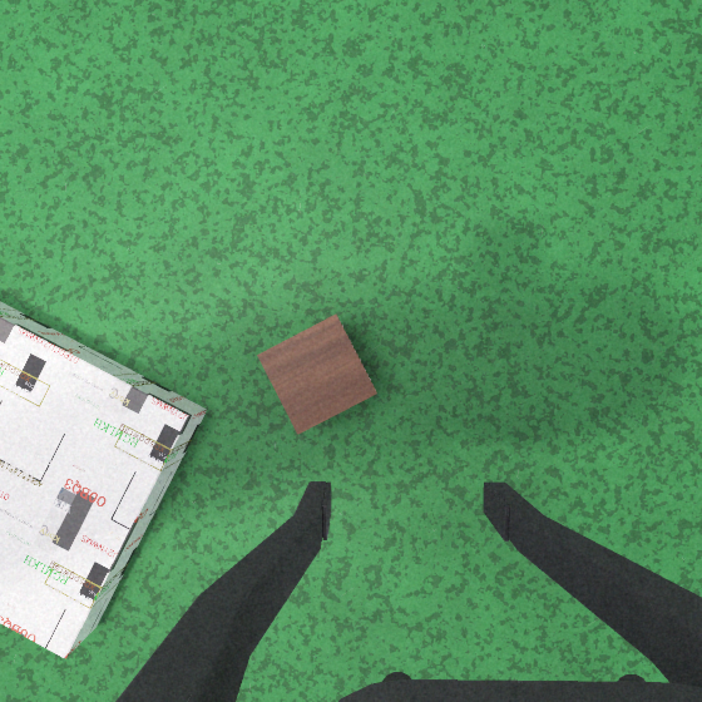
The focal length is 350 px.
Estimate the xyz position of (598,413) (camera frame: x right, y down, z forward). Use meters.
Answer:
(0.171, 0.043, 0.241)

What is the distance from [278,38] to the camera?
249mm

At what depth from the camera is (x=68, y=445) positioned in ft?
0.729

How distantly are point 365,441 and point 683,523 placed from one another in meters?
0.224

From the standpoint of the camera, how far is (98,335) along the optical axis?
0.251 m

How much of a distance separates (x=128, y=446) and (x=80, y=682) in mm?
184

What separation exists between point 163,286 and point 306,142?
0.144 metres

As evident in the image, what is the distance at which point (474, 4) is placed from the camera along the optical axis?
9.69 inches

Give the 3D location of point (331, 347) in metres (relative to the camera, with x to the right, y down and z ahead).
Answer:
(-0.011, -0.002, 0.196)

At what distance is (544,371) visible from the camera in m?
0.243

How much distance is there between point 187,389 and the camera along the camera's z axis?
24.9 centimetres

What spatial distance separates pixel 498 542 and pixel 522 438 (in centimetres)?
7.4

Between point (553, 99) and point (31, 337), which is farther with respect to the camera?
point (553, 99)

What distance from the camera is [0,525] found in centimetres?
22.3

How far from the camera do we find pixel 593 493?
0.241 metres

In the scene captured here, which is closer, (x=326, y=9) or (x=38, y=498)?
(x=38, y=498)
